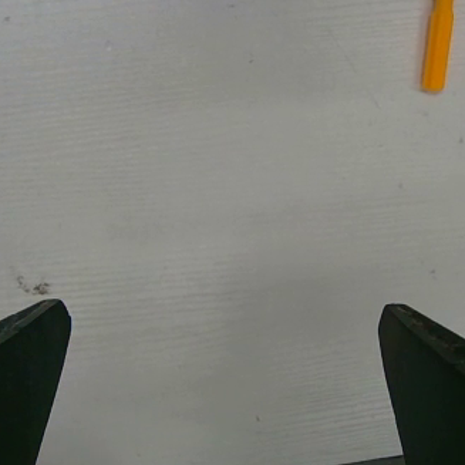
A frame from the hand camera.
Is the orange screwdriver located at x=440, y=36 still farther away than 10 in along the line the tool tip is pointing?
No.
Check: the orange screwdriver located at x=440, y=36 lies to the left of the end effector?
No.
